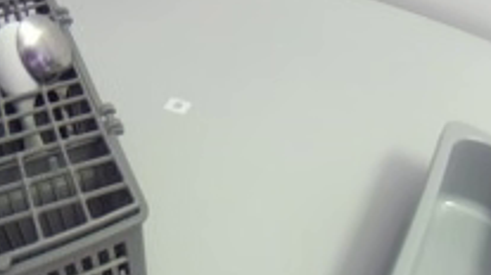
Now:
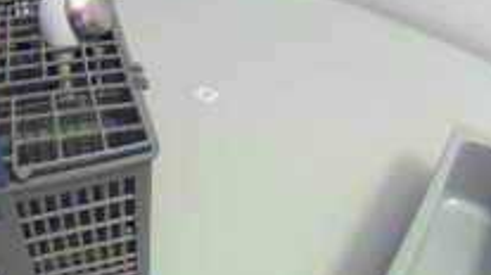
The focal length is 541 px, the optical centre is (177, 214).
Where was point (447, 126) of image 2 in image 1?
[438, 122]
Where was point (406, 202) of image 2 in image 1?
[400, 208]
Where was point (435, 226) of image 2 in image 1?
[431, 234]
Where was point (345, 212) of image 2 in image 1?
[333, 226]
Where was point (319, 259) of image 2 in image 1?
out of view
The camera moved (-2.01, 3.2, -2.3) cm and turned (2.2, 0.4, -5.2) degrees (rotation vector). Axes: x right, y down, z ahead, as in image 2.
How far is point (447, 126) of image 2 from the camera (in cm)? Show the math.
In image 1: (438, 122)
Lens distortion: too large to triangulate
Estimated depth ~ 44.1 cm
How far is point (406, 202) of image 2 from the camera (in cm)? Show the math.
In image 1: (400, 208)
Lens distortion: too large to triangulate
Estimated depth ~ 37.8 cm
